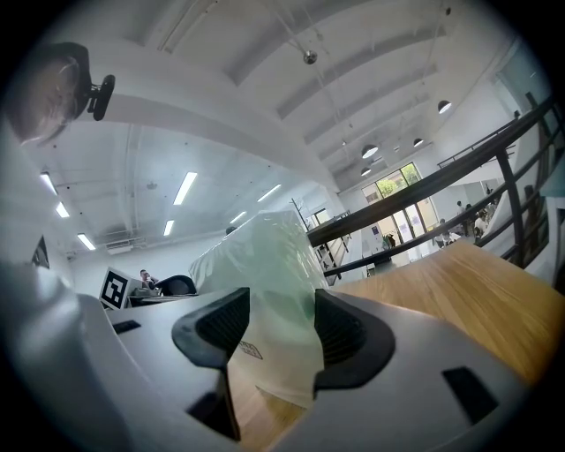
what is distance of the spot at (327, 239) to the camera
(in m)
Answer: about 0.665 m
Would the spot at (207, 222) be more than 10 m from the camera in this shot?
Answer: no
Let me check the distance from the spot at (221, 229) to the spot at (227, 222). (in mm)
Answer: about 577 mm
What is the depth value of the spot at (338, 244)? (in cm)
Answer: about 278.0 cm
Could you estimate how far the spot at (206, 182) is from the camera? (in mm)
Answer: about 3974 mm
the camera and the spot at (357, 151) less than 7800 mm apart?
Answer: yes
